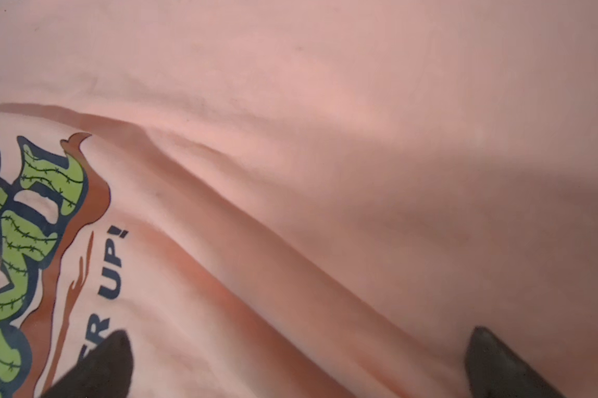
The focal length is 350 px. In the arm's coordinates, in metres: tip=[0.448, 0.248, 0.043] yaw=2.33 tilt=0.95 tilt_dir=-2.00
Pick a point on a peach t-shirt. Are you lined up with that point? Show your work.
Peach t-shirt: at (295, 141)
Where the gripper would land if lowered straight down: (331, 339)
Error right in the image ≈ -0.012 m
Error up in the image ≈ 0.068 m
Image right, in the arm's axes = (cos(yaw), sin(yaw)) = (cos(2.33), sin(2.33)) = (-0.688, 0.725)
Image up, in the arm's axes = (-sin(yaw), cos(yaw)) = (-0.725, -0.688)
Move = error right · image right + error up · image up = -0.012 · (-0.688, 0.725) + 0.068 · (-0.725, -0.688) = (-0.041, -0.055) m
Goal = tip + move = (0.448, 0.248) + (-0.041, -0.055) = (0.407, 0.193) m
Distance to move = √((-0.041)² + (-0.055)²) = 0.069 m
Lined up (within 0.02 m)? 0.069 ≥ 0.02, so no
